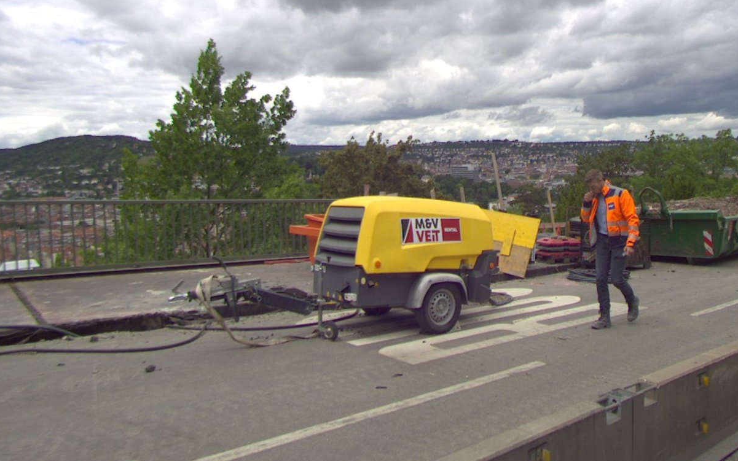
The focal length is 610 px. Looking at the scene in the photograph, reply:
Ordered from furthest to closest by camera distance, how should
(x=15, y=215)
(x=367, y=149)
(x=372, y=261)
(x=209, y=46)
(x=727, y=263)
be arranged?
(x=367, y=149) → (x=209, y=46) → (x=727, y=263) → (x=15, y=215) → (x=372, y=261)

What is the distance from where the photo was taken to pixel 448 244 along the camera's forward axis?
21.4ft

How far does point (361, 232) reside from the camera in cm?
608

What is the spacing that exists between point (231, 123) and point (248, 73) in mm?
2073

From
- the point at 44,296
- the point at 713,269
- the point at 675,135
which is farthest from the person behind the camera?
the point at 675,135

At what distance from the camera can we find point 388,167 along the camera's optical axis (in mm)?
20346

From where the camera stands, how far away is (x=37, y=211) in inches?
338

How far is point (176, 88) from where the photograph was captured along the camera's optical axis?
669 inches

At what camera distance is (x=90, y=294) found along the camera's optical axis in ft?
25.5

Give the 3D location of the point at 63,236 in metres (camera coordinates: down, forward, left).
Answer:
(0.06, 9.11, 4.35)

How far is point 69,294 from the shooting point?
7.74 metres

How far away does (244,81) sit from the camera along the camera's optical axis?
718 inches

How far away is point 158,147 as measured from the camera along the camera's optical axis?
1679cm

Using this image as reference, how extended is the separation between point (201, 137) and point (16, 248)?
10.7 m

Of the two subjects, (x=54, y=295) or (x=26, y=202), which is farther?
(x=26, y=202)

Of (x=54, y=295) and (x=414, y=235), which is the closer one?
(x=414, y=235)

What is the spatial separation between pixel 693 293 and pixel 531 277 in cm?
243

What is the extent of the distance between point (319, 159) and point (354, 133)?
5.06ft

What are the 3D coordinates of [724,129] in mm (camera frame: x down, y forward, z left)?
(-11098, 66948, -40900)

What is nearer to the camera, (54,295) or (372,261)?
(372,261)

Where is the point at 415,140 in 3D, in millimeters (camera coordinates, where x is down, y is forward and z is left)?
(-3123, 21657, -1682)

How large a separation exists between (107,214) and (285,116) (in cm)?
868

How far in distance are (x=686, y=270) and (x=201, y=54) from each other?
13.5 meters
